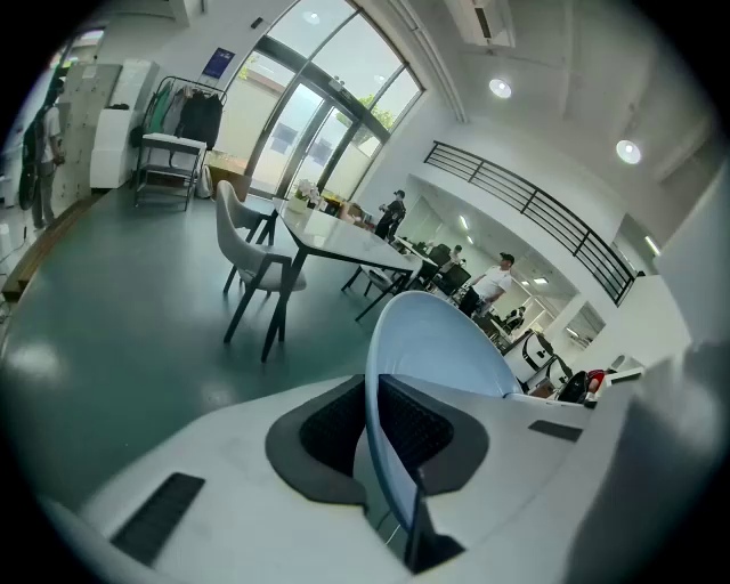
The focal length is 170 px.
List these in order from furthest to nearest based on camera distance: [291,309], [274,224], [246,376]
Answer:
[291,309]
[274,224]
[246,376]

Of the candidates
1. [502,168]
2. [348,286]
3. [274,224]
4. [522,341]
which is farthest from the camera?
[502,168]

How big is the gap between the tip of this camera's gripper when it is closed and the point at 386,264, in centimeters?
97.8

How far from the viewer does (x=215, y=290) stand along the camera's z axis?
38.41 inches

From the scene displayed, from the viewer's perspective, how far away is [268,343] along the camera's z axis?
817 millimetres

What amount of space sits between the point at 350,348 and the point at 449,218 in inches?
256.45

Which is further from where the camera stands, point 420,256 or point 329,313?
point 420,256

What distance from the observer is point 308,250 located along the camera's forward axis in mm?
679

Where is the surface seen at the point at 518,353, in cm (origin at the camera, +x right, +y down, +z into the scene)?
(267.8, 109.6, 240.1)

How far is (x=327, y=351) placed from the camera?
1.189 m

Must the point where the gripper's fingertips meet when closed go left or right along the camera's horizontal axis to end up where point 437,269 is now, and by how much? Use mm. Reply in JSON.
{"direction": "right", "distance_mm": 1453}

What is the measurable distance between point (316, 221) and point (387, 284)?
873 mm

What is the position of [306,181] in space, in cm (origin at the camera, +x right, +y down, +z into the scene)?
(-35.0, -62.3, 85.0)

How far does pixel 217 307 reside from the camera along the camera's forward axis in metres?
0.903

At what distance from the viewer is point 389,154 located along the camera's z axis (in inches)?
143.70

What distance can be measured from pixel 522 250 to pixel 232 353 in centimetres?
610.3

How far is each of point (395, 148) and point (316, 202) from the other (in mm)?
4222

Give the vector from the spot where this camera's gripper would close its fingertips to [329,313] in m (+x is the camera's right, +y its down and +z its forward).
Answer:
(-0.359, 0.140, 1.413)

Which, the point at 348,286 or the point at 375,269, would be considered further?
the point at 348,286

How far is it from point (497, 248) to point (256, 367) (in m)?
6.842

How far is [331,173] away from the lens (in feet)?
11.244

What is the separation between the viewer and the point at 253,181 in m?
2.599

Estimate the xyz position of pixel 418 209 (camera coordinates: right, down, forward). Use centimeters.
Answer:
(184.9, -305.9, 589.9)

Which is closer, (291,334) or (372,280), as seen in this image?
(291,334)

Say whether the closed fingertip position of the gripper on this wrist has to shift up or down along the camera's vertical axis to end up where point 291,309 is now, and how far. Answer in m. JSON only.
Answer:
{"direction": "down", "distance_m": 0.089}

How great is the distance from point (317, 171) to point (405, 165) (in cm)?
250.7

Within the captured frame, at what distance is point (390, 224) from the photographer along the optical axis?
4.098m
